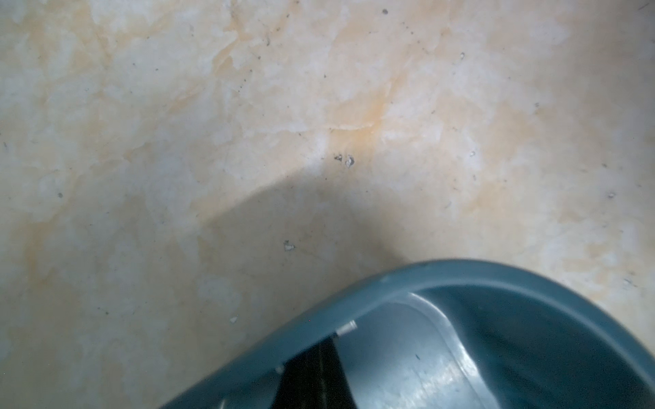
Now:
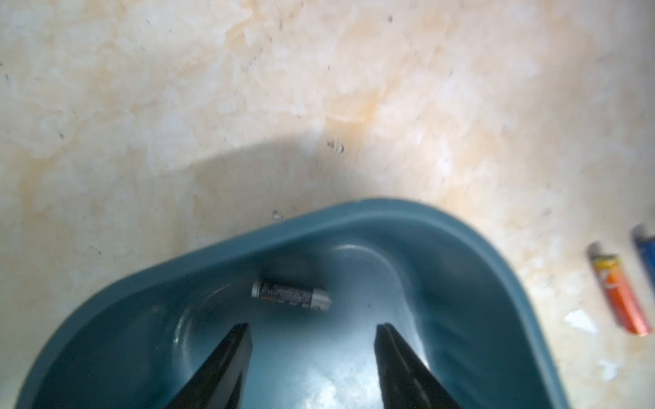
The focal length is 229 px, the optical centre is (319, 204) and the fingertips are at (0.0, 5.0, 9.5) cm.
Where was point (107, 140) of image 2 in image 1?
[105, 191]
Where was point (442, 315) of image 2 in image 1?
[510, 359]
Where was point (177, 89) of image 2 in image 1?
[169, 127]
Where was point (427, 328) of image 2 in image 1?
[494, 372]
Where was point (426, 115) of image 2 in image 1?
[441, 107]
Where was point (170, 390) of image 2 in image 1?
out of view
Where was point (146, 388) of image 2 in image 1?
out of view
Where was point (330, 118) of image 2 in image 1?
[334, 129]
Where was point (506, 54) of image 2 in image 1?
[524, 23]
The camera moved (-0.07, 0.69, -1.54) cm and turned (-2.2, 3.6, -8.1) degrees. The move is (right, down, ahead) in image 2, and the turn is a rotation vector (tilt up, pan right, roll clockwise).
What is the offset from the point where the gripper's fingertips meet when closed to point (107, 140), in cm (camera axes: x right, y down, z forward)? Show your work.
Match in image 1: (105, 191)
Lens distortion: small
With the camera's turn undone = (105, 191) rotated by (2.2, -3.6, 8.1) degrees = (80, 148)
Parallax in x = 80 - 107 = -27 px
Pixels from centre = 80 - 319 = -239 px
Depth = (focal length * move right - pixels from centre * move ahead) / parallax = (229 * (-0.07) - (-239) * (-1.54)) / (-27) = (-16.03 - 368.06) / (-27) = -384.09 / (-27) = 14.2 cm
Right of the camera: about -13.1 cm
Down from the camera: about -3.8 cm
Offset = (right, down, depth) - fingertips = (-13.1, -3.8, 14.2) - (0.0, 5.0, 9.5) = (-13.1, -8.8, 4.7) cm
If I closed now, would that point be between the fingertips? no
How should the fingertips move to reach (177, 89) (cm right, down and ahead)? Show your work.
Match in image 1: (169, 127)
Lens distortion: small
With the camera's turn undone = (169, 127) rotated by (2.2, -3.6, 8.1) degrees = (159, 91)
Parallax in x = 159 - 177 = -18 px
Pixels from centre = 159 - 319 = -160 px
Depth = (focal length * move right - pixels from centre * move ahead) / parallax = (229 * (-0.07) - (-160) * (-1.54)) / (-18) = (-16.03 - 246.4) / (-18) = -262.43 / (-18) = 14.6 cm
Right of the camera: about -9.1 cm
Down from the camera: about -6.9 cm
Offset = (right, down, depth) - fingertips = (-9.1, -6.9, 14.6) - (0.0, 5.0, 9.5) = (-9.1, -11.9, 5.1) cm
If I closed now, would that point be between the fingertips? no
